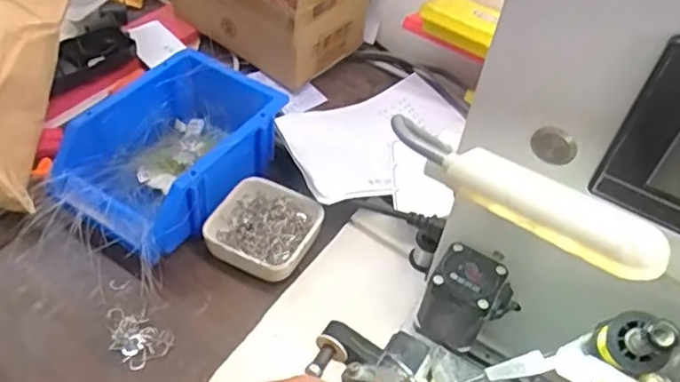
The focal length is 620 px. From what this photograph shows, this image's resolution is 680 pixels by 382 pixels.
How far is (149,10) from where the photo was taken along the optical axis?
0.762 metres

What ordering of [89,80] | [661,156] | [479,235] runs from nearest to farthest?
[661,156]
[479,235]
[89,80]

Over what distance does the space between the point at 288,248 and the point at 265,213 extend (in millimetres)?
41

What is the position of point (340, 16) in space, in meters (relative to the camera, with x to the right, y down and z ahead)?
(0.000, -0.182, 0.650)

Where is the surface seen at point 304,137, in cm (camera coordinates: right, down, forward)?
(-3.4, -5.3, 61.2)

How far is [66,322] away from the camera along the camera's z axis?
47.4cm

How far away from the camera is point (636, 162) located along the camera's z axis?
273mm

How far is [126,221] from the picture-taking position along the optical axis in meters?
0.495

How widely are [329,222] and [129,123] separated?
20.1cm

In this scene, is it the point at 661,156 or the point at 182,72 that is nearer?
the point at 661,156

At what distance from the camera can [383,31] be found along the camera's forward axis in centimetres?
72.6

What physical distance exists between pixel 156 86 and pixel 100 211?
0.130m

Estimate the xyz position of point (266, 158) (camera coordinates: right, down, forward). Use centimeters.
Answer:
(-6.7, -3.0, 57.3)

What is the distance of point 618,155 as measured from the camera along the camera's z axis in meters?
0.277

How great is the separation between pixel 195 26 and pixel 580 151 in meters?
0.533

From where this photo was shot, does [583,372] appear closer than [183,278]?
Yes

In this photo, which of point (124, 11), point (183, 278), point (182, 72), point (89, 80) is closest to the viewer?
point (183, 278)

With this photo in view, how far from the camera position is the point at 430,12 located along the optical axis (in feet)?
1.831

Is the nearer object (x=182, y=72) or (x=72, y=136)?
(x=72, y=136)

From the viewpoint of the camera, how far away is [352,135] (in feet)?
2.053

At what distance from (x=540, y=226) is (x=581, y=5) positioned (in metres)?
0.095

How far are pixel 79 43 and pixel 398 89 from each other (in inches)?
13.67

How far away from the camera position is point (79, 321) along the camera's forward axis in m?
0.474
